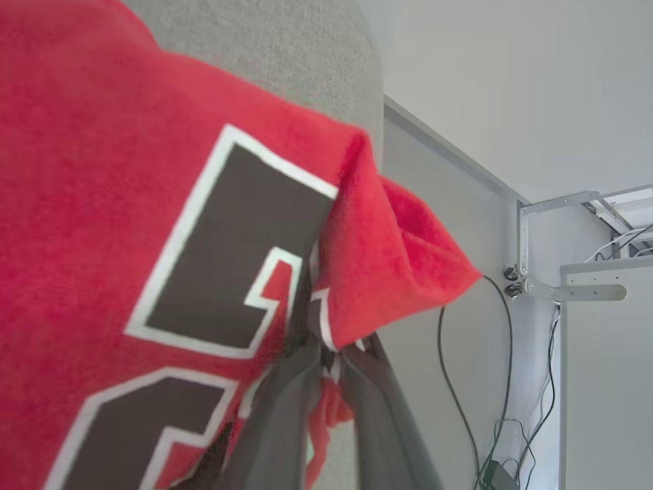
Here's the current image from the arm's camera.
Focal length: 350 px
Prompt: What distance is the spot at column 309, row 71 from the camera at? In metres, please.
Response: ~0.197 m

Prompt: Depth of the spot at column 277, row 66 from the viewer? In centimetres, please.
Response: ~18.2 cm

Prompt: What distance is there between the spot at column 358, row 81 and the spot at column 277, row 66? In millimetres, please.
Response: ~64 mm

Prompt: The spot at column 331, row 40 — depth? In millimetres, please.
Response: ~218 mm

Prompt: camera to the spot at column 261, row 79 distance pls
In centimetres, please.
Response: ~17.3 cm

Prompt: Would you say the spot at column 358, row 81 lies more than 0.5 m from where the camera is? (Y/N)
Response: N

